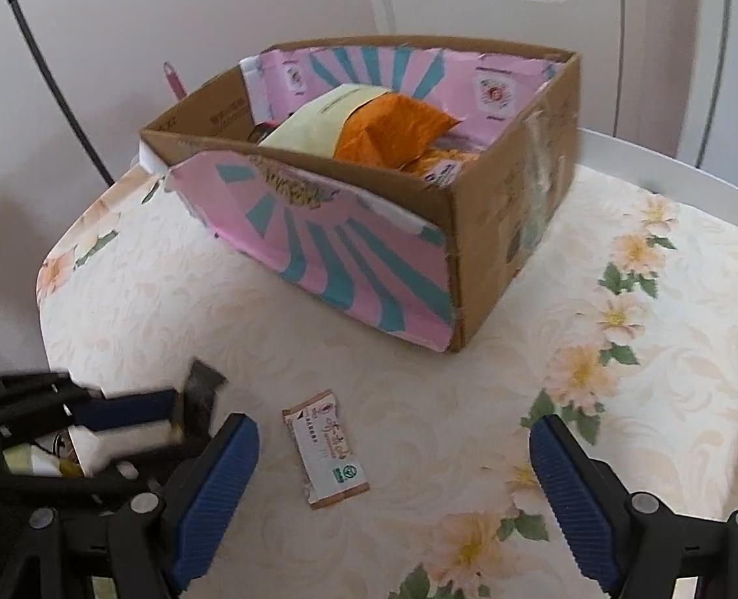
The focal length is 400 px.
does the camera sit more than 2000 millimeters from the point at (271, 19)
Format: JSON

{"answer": false}

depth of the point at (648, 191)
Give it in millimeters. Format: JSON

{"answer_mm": 228}

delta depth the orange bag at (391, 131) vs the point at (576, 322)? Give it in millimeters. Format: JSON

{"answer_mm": 35}

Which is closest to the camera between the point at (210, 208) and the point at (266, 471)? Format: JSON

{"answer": "point at (266, 471)"}

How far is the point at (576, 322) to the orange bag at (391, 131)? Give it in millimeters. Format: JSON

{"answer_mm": 154}

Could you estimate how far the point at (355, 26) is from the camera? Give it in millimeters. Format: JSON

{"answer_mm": 1103}

